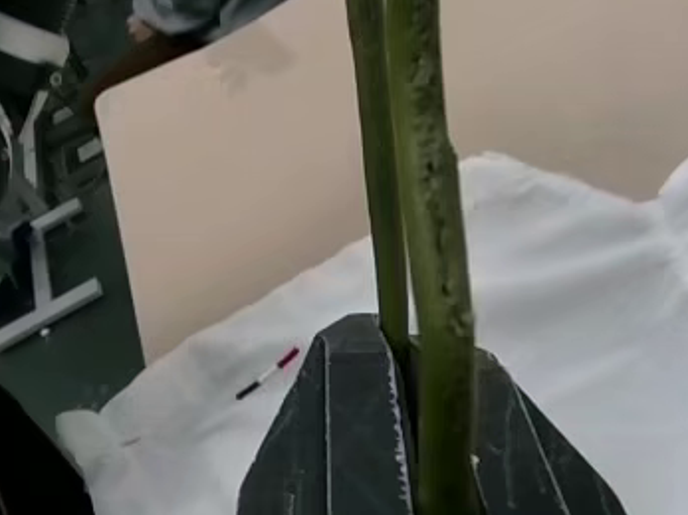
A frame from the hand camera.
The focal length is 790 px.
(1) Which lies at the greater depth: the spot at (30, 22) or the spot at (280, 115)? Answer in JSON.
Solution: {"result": "spot at (280, 115)"}
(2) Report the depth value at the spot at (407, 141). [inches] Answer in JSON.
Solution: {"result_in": 2.4}
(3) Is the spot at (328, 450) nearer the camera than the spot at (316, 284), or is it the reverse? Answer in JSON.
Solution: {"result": "spot at (328, 450)"}
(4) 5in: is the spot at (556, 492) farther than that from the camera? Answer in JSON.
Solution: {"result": false}
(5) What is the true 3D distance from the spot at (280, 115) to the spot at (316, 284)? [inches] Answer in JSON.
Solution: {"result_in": 7.1}
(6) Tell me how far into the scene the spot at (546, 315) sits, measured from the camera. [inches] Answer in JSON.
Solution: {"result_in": 11.7}
